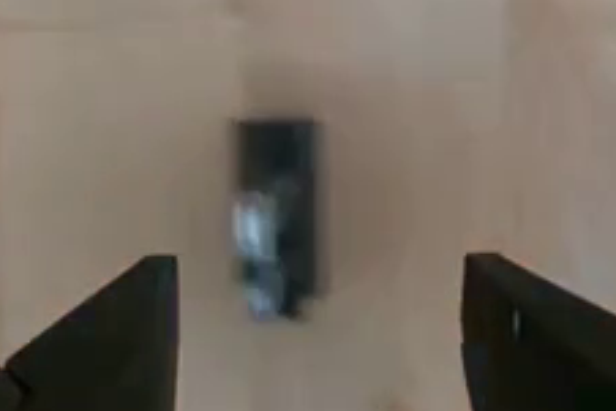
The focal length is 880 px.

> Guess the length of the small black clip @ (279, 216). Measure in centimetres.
3.6
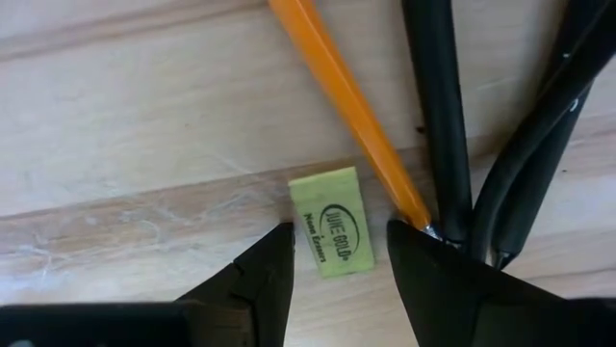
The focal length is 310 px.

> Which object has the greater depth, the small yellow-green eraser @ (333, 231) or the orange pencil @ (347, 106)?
small yellow-green eraser
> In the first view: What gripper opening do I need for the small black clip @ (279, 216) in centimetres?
1.5
